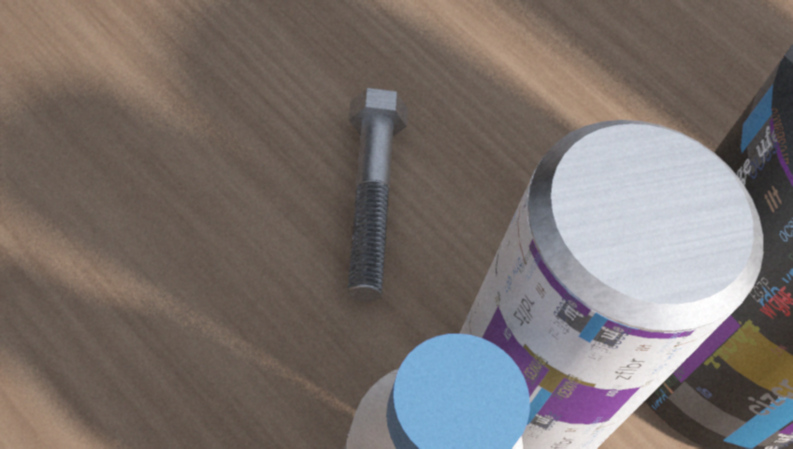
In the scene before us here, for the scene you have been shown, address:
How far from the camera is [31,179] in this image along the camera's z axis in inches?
13.98

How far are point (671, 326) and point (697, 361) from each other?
0.099 metres

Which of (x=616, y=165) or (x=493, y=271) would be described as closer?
(x=616, y=165)

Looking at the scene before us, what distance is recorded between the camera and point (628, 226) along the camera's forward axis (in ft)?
0.712

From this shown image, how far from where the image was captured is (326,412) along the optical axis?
1.075 feet

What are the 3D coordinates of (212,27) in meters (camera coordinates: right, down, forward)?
(-0.072, -0.077, 0.398)

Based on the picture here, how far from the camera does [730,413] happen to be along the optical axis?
1.011 ft

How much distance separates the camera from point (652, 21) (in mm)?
430

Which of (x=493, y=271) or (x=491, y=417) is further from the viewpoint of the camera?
(x=493, y=271)

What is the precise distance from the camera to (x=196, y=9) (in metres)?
0.402

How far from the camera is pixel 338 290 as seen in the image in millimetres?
350

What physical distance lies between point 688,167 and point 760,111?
4.1 cm

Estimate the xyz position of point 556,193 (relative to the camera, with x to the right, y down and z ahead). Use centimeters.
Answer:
(3.4, -0.7, 21.9)

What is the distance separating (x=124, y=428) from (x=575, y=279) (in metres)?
0.169

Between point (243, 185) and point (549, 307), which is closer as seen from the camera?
point (549, 307)

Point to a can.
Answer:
[614,274]

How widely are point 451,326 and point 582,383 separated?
0.112 meters

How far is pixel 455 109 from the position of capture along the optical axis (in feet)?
1.293
